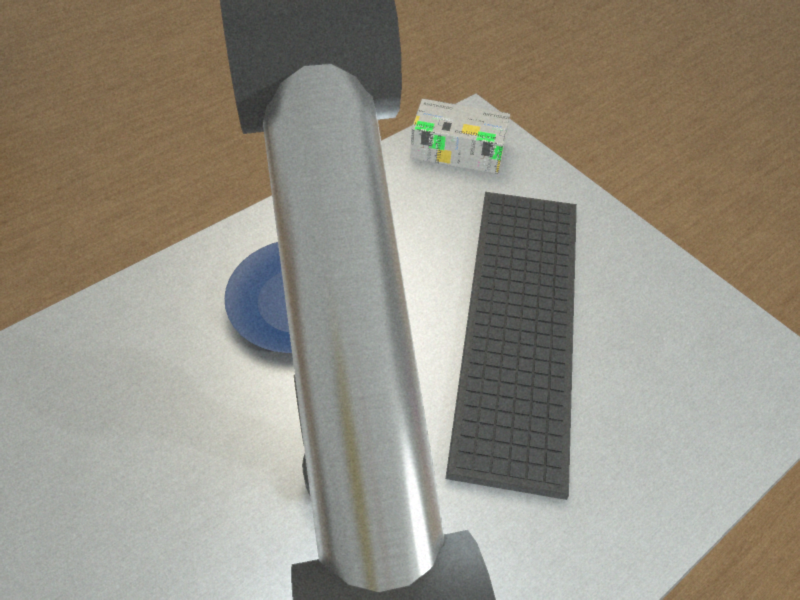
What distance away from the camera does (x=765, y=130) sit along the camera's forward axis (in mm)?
2306

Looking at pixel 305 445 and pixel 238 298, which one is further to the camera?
pixel 238 298

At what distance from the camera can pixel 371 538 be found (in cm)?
25.1

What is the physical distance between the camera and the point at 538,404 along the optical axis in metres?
0.801

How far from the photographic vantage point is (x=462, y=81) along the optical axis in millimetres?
2419

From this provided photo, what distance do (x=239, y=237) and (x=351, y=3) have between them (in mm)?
705

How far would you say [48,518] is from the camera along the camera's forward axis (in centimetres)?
72.5

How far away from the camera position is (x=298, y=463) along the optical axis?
76.8 centimetres

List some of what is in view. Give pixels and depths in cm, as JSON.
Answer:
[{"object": "box", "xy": [459, 136], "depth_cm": 101.2}]

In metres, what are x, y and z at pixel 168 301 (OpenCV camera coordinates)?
(-0.292, 0.002, 0.894)

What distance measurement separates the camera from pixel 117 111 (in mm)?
2275

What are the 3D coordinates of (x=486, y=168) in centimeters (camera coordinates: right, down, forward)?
(12.8, -19.4, 104.6)

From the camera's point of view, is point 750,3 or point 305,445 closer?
point 305,445

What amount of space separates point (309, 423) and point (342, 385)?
0.021 m

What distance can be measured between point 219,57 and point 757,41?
1955mm

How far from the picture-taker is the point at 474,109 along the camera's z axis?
1050 mm

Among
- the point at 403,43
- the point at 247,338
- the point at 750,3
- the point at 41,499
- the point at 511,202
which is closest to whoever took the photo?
the point at 41,499

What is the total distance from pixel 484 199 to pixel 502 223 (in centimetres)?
5.4
